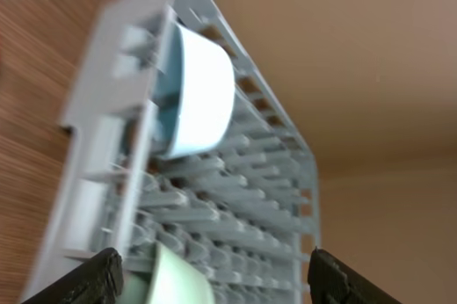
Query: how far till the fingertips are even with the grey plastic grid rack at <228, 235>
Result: 23.7 cm
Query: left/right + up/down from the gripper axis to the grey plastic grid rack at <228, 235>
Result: right 1.7 cm; down 18.7 cm
